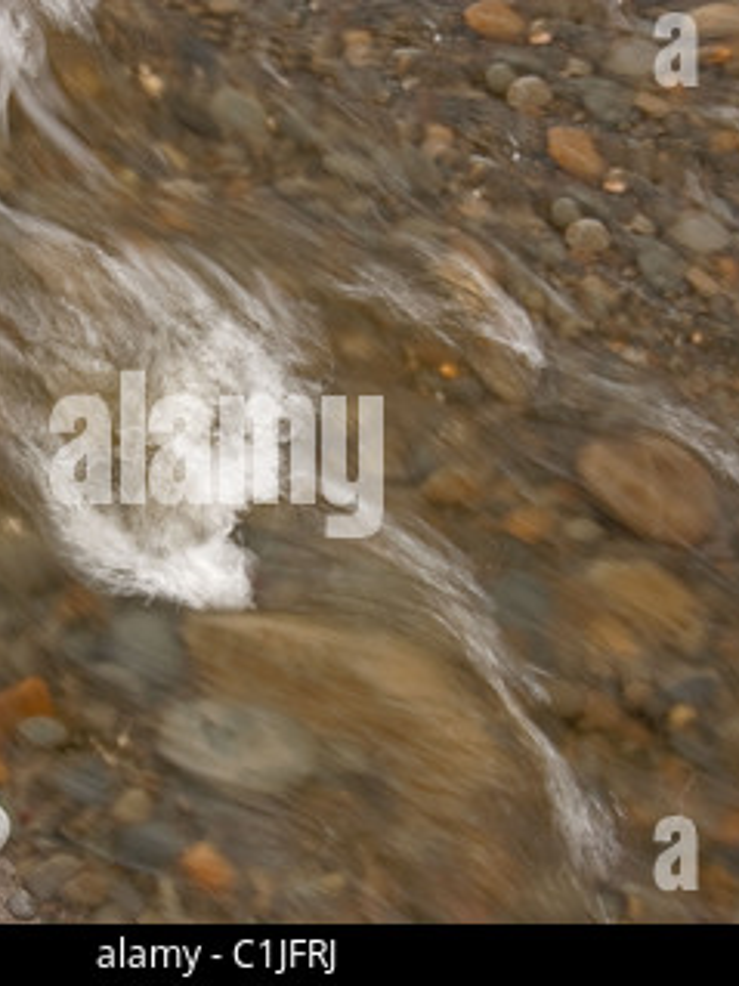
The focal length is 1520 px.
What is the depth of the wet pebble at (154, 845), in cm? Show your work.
Edge pixels: (115, 844), (186, 844)
Real size ~ 11.5 cm
Size in the image = 186 - 115 = 71 px
Distance from the camera = focal length * real size / size in the image = 1520 * 11.5 / 71 = 246.2 cm
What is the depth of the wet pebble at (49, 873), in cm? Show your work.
Edge pixels: (25, 885), (82, 864)
Real size ~ 9.6 cm
Size in the image = sqrt((82 - 25)**2 + (885 - 864)**2) = 61 px
Distance from the camera = focal length * real size / size in the image = 1520 * 9.6 / 61 = 239.2 cm
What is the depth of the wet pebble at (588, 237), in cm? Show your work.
Edge pixels: (564, 235), (611, 236)
Real size ~ 10.9 cm
Size in the image = sqrt((611 - 564)**2 + (236 - 235)**2) = 47 px
Distance from the camera = focal length * real size / size in the image = 1520 * 10.9 / 47 = 352.5 cm
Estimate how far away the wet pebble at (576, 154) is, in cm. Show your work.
Edge pixels: (549, 127), (602, 180)
Real size ~ 18.1 cm
Size in the image = sqrt((602 - 549)**2 + (180 - 127)**2) = 75 px
Distance from the camera = focal length * real size / size in the image = 1520 * 18.1 / 75 = 366.8 cm
